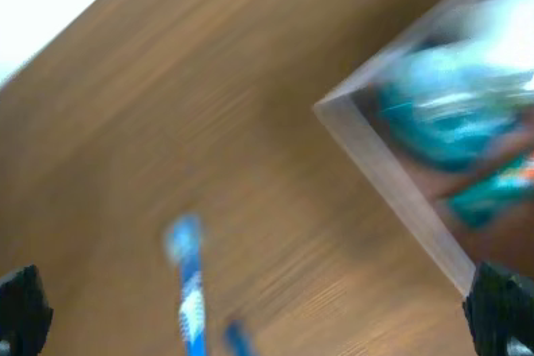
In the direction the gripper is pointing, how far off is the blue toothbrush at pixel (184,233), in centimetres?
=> about 27.8 centimetres
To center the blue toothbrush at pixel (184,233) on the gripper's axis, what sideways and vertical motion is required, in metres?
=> 0.077 metres left, then 0.214 metres down
